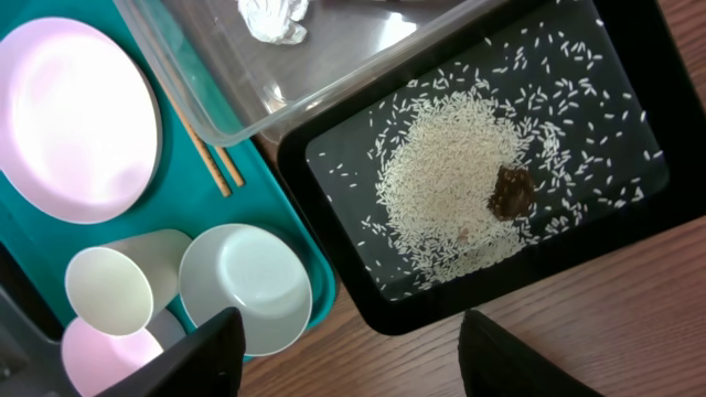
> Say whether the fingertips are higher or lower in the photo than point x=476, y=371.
In the photo, the fingertips appear higher than point x=476, y=371.
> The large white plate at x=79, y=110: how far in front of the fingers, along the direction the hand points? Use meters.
The large white plate at x=79, y=110 is 0.27 m ahead.
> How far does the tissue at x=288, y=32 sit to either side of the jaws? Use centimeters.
Something like 5 cm left.
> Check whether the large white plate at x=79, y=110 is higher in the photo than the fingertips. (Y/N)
Y.
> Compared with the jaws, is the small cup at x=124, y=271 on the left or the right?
Left, I think.
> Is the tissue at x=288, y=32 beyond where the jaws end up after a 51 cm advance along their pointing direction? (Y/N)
N
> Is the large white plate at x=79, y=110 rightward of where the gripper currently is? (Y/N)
N
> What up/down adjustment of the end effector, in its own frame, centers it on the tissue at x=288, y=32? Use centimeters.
It's 7 cm up in the gripper's frame.
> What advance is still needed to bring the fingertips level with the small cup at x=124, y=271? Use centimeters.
16 cm from the fingertips.
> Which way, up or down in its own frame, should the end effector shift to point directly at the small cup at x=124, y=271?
The gripper should go down.
